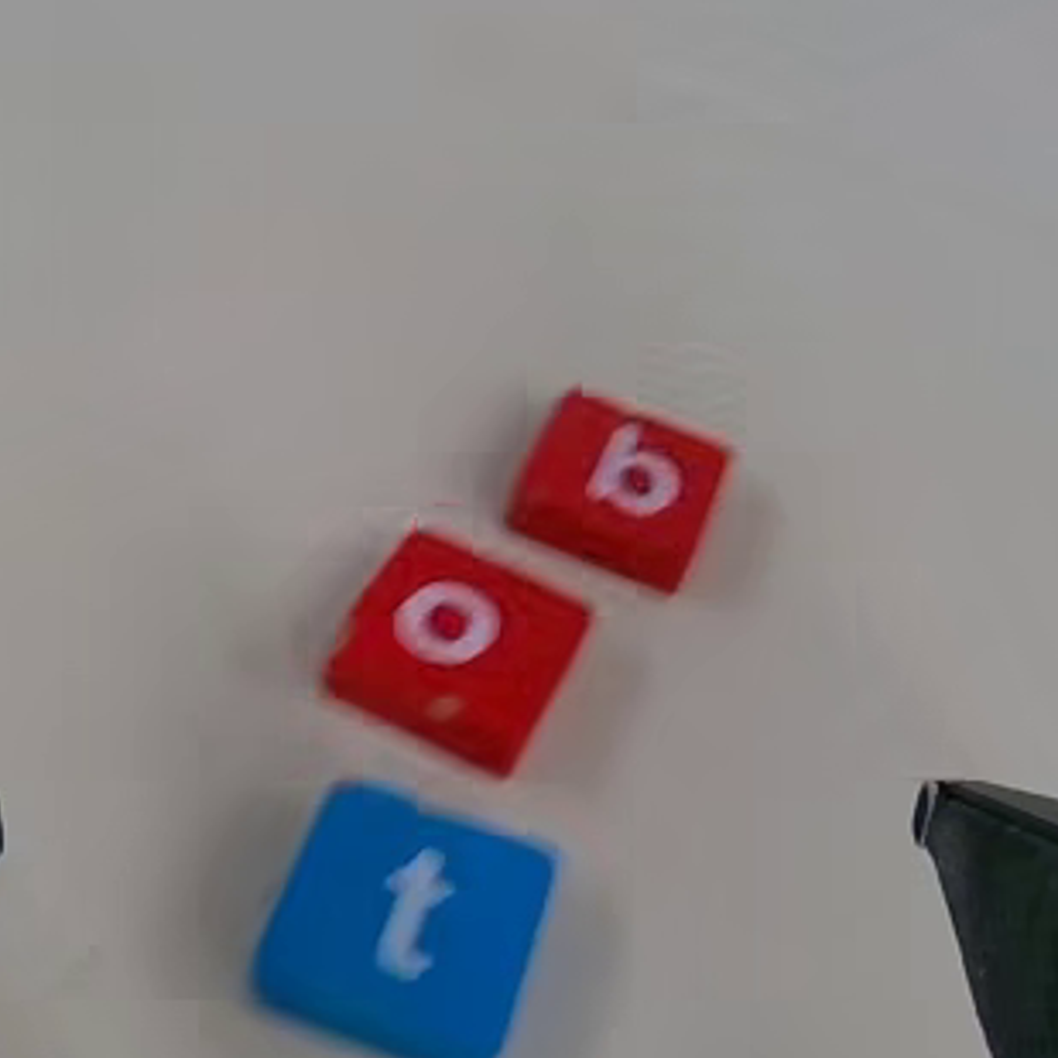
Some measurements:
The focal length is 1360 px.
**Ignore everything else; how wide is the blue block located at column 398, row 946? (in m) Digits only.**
0.031

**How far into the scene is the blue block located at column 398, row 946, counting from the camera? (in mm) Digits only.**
163

